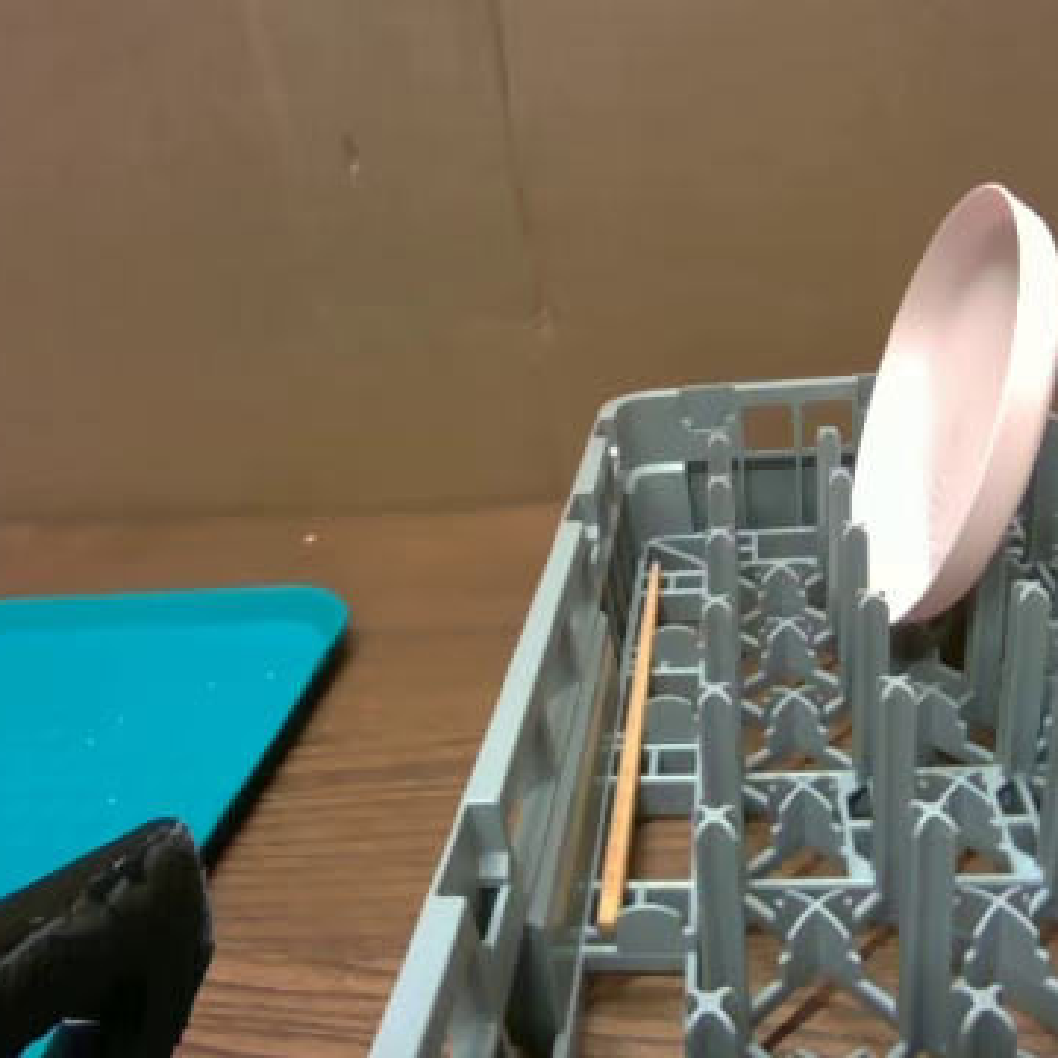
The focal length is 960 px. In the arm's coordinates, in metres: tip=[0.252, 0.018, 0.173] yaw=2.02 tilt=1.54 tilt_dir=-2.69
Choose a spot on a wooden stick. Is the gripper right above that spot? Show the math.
Wooden stick: at (627, 747)
Going straight down, the gripper lands: below the picture
Error right in the picture ~ -0.028 m
Error up in the picture ~ 0.225 m
Picture right, in the arm's axes = (cos(yaw), sin(yaw)) = (cos(2.02), sin(2.02)) = (-0.434, 0.901)
Picture up, in the arm's axes = (-sin(yaw), cos(yaw)) = (-0.901, -0.434)
Move = error right * picture right + error up * picture up = -0.028 * (-0.434, 0.901) + 0.225 * (-0.901, -0.434) = (-0.191, -0.123) m
Goal = tip + move = (0.252, 0.018) + (-0.191, -0.123) = (0.061, -0.105) m
Length of the move = sqrt((-0.191)**2 + (-0.123)**2) = 0.227 m
Lined up (within 0.02 m)? 0.227 >= 0.02, so no
